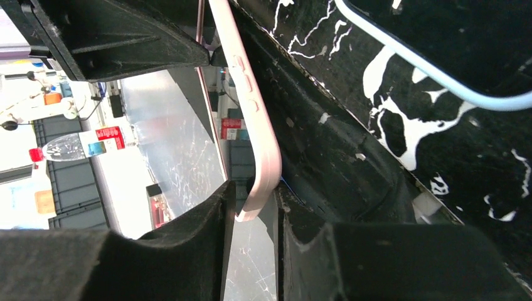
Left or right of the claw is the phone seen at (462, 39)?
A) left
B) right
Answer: B
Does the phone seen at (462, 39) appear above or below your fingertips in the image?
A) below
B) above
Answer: B
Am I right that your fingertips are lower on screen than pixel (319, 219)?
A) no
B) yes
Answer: A
